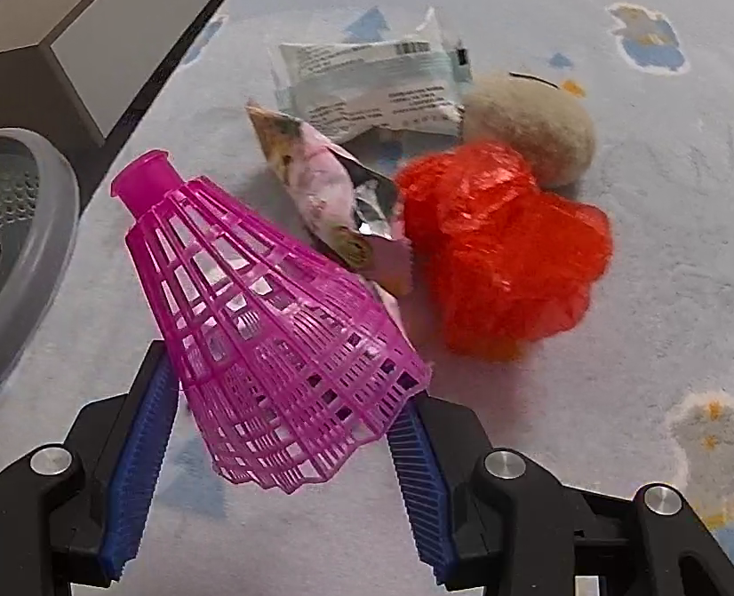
Given the spot at (368, 559) and the spot at (603, 505), return the one closer to the camera. Reply in plain English.
Answer:
From the camera's viewpoint, the closer of the spot at (368, 559) and the spot at (603, 505) is the spot at (603, 505).
Need depth of the pink plastic shuttlecock @ (264, 321) from the camera. I need it in cm. Reply in plain English.
Answer:
Measured from the camera, the pink plastic shuttlecock @ (264, 321) is 9.8 cm away.
Say whether the spot at (701, 472) is located less than 10 cm from the camera that shot this.
Answer:
nope
